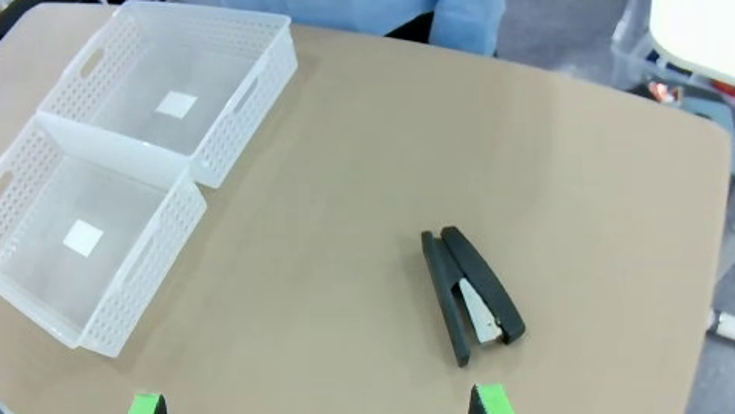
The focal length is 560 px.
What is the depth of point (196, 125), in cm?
66.6
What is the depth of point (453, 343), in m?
0.446
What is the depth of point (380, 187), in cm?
55.8
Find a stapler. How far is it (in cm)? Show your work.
Position in the image: (468, 294)
Endpoints: (437, 300), (498, 280)
Apparent span = sqrt((498 - 437)^2 + (300 - 280)^2) = 64 px
Real span: about 5.5 cm
Depth = focal length * real span / apparent span = 560 * 5.5 / 64 = 48.1 cm
